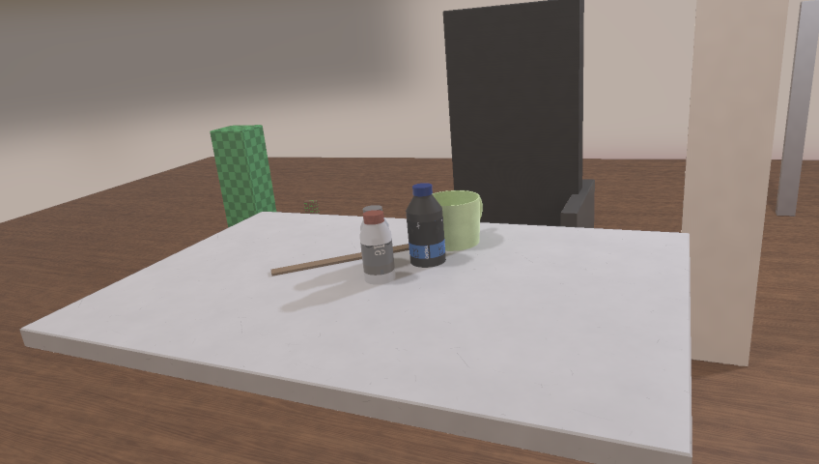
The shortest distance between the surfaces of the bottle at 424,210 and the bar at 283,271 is 3 cm.
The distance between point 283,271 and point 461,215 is 30 cm.
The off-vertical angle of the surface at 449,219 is 2°.
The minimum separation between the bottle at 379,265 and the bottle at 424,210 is 4 cm.
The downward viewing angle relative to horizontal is 19°.
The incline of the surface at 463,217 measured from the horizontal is 88°.
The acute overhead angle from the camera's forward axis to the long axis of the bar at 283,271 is 74°.
